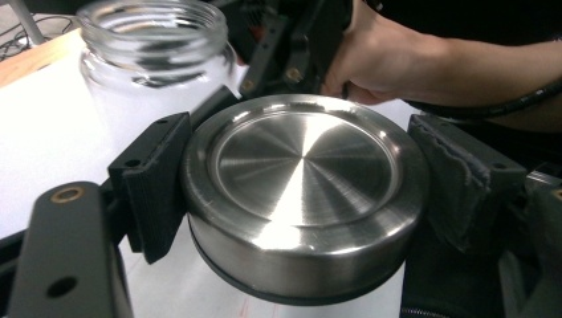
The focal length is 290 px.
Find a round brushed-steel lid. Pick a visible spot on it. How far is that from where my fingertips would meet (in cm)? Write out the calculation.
Where the fingertips would meet: at (293, 146), depth ≈ 10.8 cm
Round brushed-steel lid: at (305, 170), depth ≈ 8.4 cm
Forward = object depth − fingertip depth = 8.4 − 10.8 = -2.4 cm
Right of the fingertips ≈ 0.2 cm
Down from the fingertips ≈ 0.8 cm
Total distance = √(forward² + right² + down²) = √((-2.4)² + 0.2² + 0.8²) = 2.5 cm
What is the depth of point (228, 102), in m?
0.136
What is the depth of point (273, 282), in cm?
7.0
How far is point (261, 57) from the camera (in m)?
0.136
